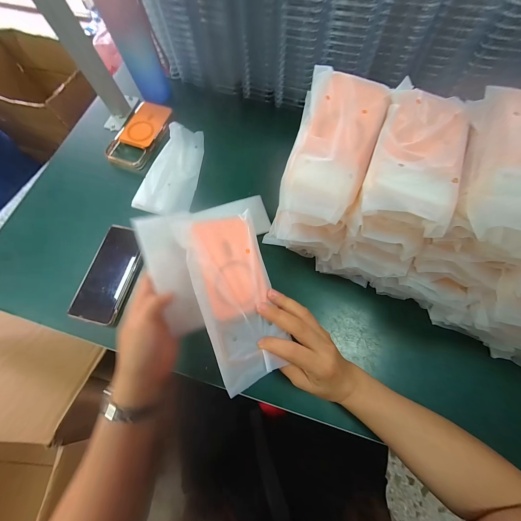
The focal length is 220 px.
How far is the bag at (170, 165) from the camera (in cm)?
41.9
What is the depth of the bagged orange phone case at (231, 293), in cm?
25.2
